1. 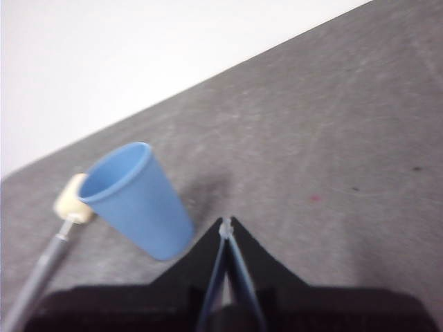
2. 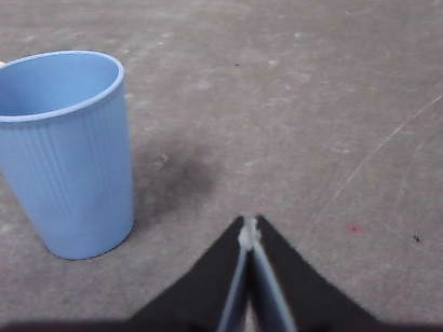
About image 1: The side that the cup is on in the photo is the left.
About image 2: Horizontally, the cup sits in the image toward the left.
